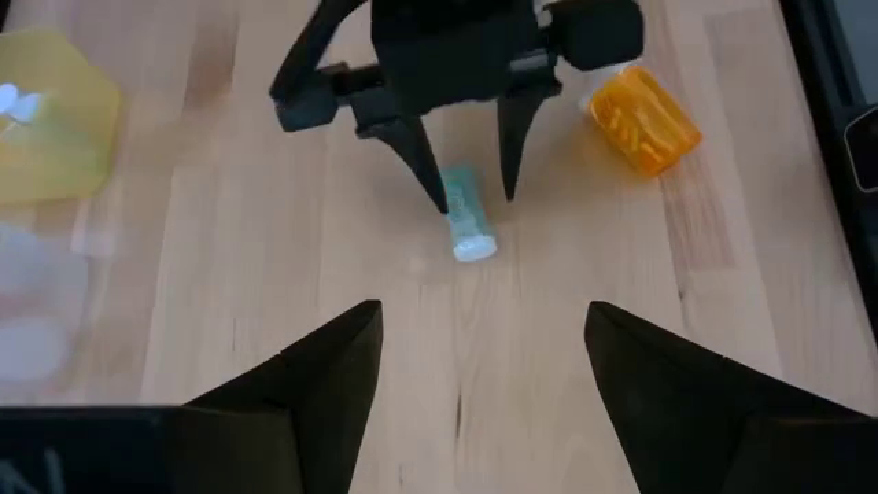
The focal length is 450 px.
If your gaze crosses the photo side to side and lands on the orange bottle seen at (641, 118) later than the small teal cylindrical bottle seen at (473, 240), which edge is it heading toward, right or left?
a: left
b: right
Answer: b
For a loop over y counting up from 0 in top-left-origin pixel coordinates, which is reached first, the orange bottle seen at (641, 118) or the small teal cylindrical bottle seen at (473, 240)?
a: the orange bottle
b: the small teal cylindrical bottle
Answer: a
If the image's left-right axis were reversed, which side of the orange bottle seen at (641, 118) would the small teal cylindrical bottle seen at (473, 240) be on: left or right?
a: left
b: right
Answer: b
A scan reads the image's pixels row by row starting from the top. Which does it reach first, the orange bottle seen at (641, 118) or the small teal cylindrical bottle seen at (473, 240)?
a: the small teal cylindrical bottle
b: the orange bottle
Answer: b
